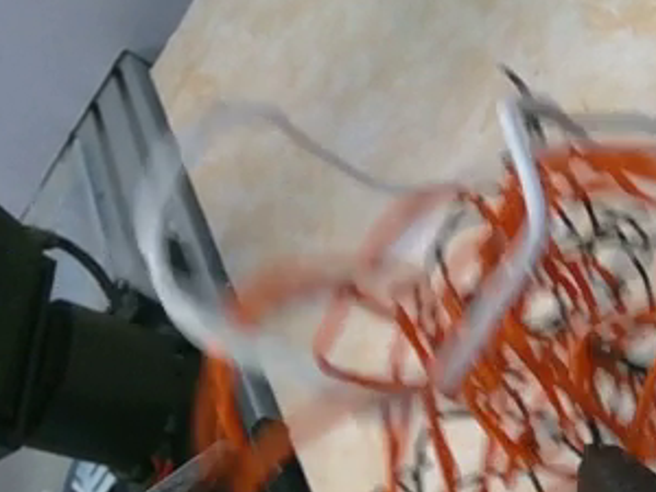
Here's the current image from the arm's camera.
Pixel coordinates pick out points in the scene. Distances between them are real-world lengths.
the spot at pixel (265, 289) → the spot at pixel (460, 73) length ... 12.8 cm
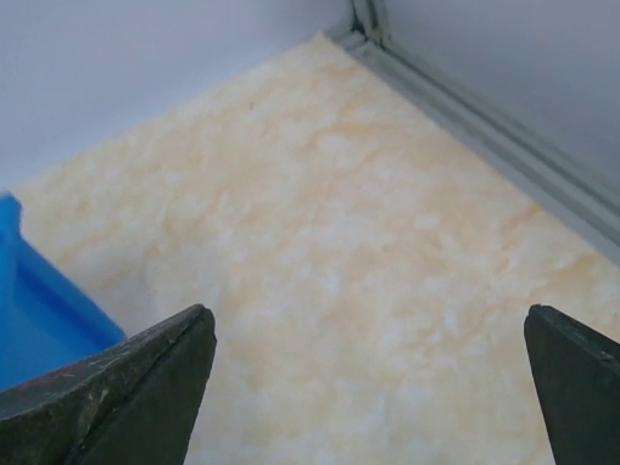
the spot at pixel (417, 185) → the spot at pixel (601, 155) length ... 13.3 cm
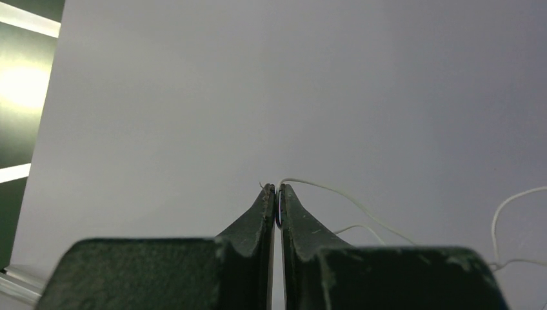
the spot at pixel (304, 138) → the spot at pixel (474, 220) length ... 30.2 cm
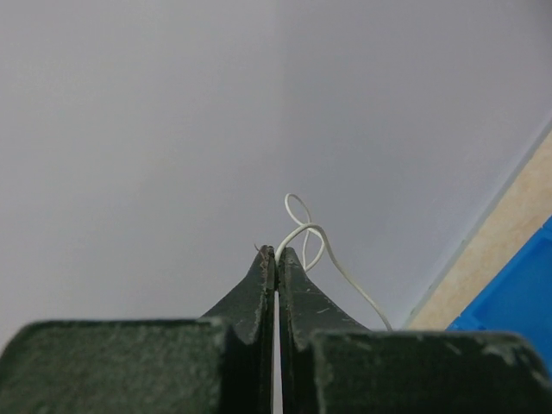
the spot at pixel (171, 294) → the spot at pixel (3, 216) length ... 25.4 cm
